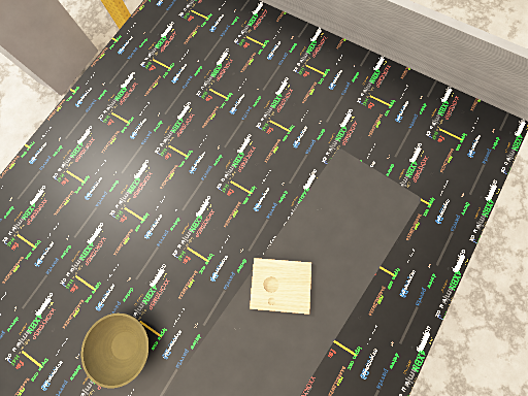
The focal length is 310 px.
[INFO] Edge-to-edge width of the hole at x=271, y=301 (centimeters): 1.4
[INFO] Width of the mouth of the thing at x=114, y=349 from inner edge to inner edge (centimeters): 11.9
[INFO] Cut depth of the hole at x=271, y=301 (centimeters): 0.5
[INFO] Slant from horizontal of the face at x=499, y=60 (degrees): 90
